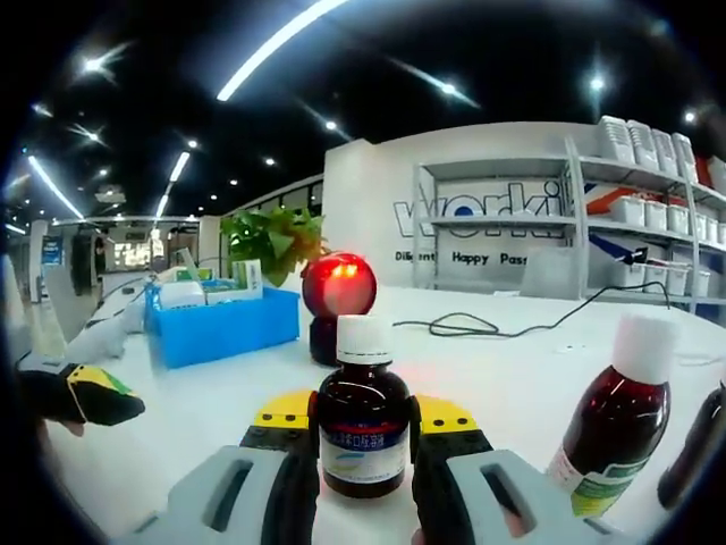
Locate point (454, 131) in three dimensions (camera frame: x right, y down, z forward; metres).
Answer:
(0.993, -1.812, 2.394)

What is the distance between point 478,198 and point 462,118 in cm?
107.3

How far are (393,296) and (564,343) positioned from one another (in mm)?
572

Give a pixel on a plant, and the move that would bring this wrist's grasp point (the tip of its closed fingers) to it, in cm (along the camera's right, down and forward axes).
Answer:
(273,244), offset (-25.2, -14.2, 42.0)

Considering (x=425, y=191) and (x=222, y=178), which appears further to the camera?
(x=222, y=178)

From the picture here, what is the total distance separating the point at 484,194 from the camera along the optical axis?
2275 mm

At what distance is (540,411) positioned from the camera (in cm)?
15.4

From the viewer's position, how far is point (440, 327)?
1.419 feet

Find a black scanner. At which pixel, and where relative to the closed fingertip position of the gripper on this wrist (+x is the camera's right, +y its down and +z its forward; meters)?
(337,292), offset (-0.052, -0.041, 0.146)

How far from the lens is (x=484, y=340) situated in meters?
0.363

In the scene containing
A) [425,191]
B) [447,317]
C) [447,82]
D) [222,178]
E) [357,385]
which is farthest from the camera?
[222,178]

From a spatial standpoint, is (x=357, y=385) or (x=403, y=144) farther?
(x=403, y=144)

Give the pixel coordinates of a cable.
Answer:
(511, 334)

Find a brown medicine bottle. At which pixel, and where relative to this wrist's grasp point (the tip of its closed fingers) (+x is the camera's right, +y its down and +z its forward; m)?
[363,427], offset (-0.015, 0.005, -0.043)

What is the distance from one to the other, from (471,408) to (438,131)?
3.139 metres

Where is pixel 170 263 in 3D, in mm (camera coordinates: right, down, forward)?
(-5223, -421, 4584)

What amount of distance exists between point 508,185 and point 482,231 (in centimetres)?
59.2

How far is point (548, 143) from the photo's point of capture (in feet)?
5.791

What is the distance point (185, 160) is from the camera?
2729mm

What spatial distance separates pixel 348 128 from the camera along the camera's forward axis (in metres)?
2.923

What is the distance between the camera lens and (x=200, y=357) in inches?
9.43
